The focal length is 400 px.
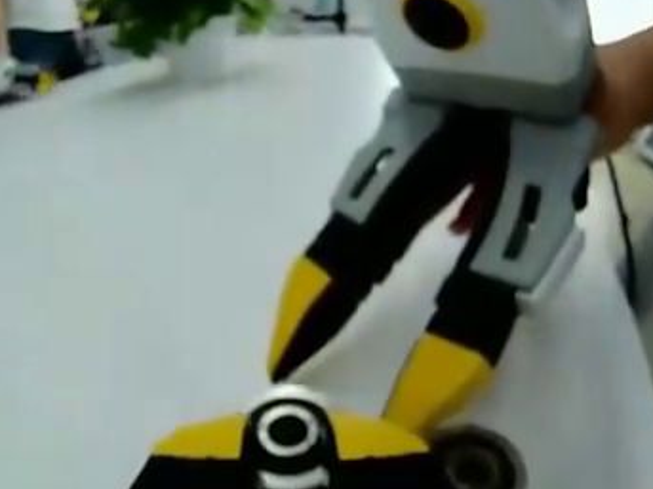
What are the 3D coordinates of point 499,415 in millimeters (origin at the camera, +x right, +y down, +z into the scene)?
(72, 70, 145)

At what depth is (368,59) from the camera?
954 millimetres

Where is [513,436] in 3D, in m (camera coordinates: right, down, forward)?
(0.076, 0.076, 0.136)

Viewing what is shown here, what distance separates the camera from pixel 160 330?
18.0 cm

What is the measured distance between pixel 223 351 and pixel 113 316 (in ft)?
0.213

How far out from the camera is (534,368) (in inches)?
6.51

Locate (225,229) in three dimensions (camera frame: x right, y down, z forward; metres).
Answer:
(-0.066, -0.010, 0.259)

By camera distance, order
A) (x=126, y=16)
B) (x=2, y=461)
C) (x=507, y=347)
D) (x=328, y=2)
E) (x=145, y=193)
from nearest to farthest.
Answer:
(x=2, y=461) → (x=507, y=347) → (x=145, y=193) → (x=126, y=16) → (x=328, y=2)

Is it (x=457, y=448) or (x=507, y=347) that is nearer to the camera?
(x=457, y=448)

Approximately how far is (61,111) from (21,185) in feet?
1.210

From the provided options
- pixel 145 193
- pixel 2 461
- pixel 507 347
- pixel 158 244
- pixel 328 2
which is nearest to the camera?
pixel 2 461

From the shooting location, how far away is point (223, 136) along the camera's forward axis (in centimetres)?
42.0

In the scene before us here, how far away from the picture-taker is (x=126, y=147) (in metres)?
0.397

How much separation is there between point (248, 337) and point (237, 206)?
12.9cm

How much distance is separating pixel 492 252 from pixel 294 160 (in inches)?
10.52

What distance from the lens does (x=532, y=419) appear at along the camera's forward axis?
0.467ft

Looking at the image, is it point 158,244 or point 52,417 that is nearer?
point 52,417

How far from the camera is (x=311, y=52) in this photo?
1092mm

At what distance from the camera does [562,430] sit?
0.444ft

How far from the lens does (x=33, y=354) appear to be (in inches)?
6.11

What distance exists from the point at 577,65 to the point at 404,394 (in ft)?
0.372

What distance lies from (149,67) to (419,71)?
106.9cm

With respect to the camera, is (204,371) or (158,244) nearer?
(204,371)
